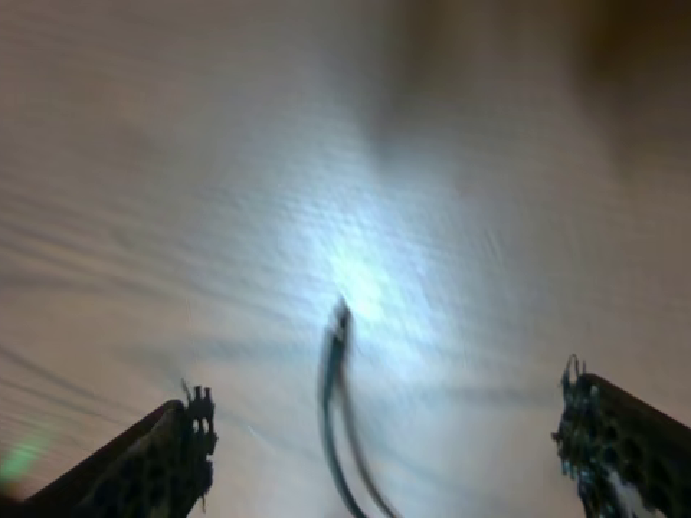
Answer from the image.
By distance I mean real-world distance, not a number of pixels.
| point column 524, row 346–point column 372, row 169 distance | 3.4 inches |
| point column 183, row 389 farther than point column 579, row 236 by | 2.9 inches |
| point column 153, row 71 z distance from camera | 6.1 inches |
